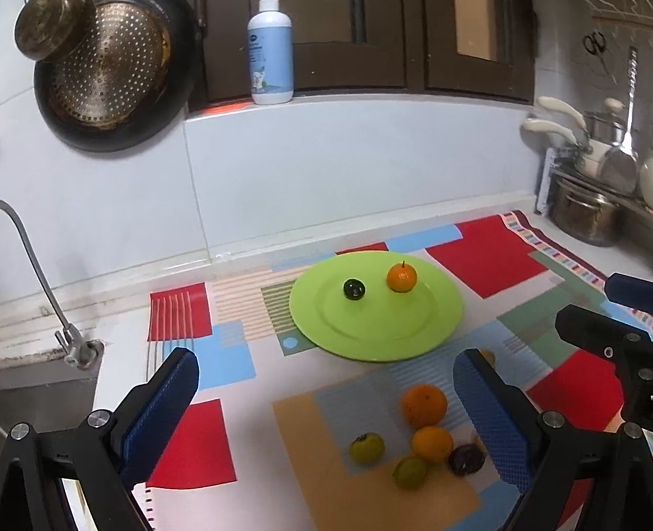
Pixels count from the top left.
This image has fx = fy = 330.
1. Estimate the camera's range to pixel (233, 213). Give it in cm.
The depth is 44.2 cm.
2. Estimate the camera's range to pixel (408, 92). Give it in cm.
The depth is 50.7 cm.
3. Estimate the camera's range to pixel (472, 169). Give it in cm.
The depth is 55.6 cm.
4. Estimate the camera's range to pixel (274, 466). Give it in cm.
The depth is 23.8 cm.
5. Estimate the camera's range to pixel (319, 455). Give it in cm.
The depth is 24.8 cm.
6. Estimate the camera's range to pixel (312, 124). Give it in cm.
The depth is 41.8 cm.
